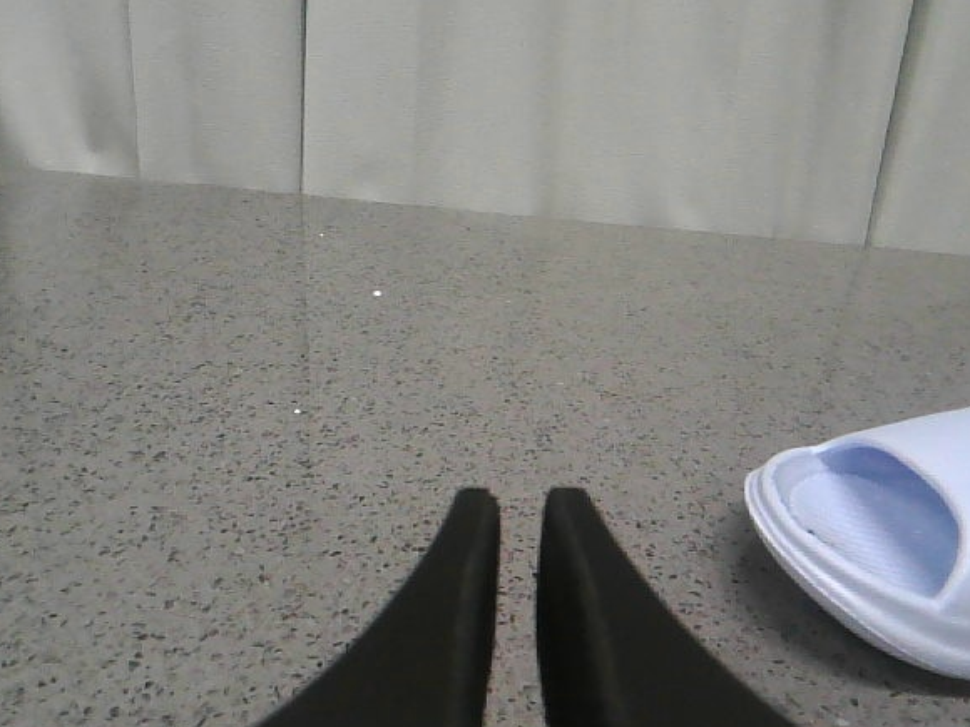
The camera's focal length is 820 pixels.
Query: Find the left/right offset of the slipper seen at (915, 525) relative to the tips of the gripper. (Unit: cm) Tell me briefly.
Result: Around 12.1 cm right.
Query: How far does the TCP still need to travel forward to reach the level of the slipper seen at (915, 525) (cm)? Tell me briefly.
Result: Approximately 11.6 cm.
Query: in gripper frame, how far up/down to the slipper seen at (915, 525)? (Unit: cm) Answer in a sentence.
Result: Move 7.8 cm down.
